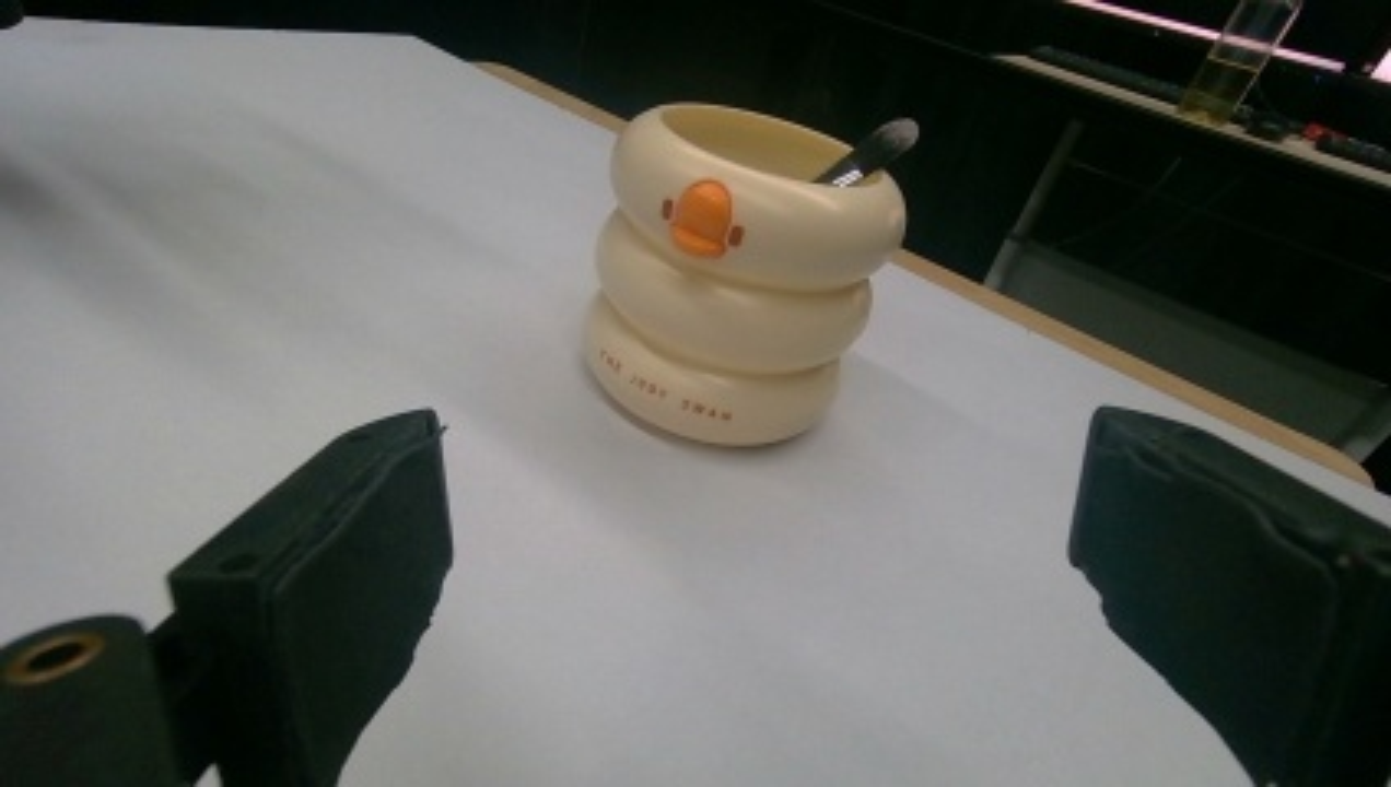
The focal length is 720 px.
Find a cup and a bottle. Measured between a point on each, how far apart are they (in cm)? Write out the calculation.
Cup: pixel (739, 254), depth ≈ 21.0 cm
Bottle: pixel (1245, 34), depth ≈ 106.7 cm
Difference in the image plane ≈ 95.7 cm
Depth difference = 106.7 - 21.0 = 85.7 cm
Total distance = sqrt(difference in the image plane^2 + depth difference^2) = sqrt(95.7^2 + 85.7^2) = 128.5 cm
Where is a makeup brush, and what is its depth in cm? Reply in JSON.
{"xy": [890, 139], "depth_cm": 24.3}
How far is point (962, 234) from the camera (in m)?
1.704
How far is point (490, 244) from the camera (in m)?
0.353
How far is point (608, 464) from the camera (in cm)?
24.0
